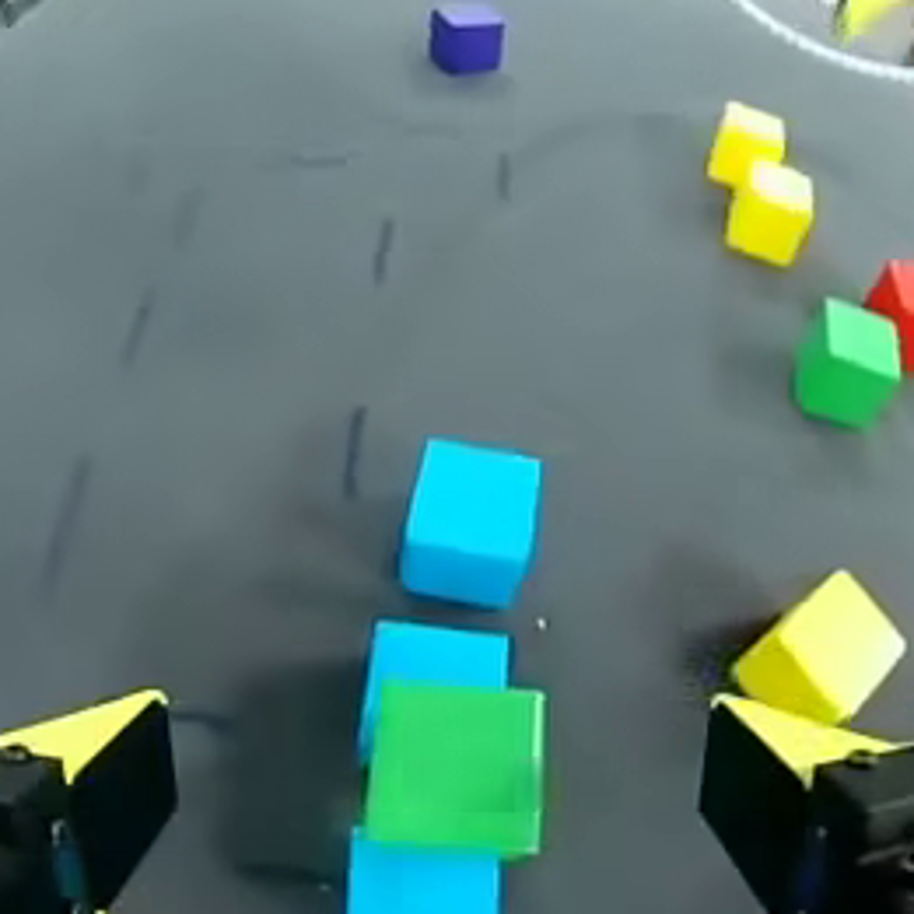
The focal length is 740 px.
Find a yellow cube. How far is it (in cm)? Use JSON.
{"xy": [828, 656], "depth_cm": 16.3}
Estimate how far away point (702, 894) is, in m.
0.154
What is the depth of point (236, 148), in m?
0.313
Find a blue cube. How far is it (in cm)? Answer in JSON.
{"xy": [467, 534], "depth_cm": 17.8}
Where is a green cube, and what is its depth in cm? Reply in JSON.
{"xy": [453, 751], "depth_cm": 12.2}
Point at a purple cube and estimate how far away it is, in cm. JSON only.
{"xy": [467, 33], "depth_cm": 34.4}
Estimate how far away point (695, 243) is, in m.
0.295
